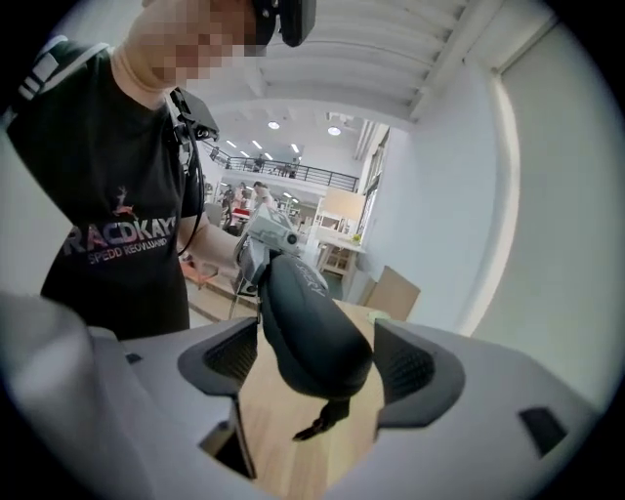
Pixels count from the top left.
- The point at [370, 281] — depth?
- 1585 mm
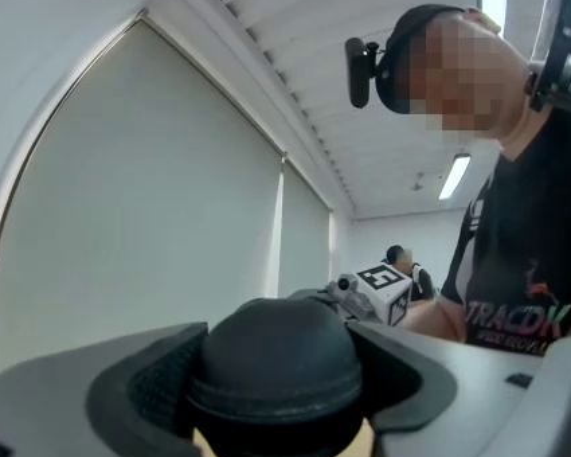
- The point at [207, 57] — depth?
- 1053 mm
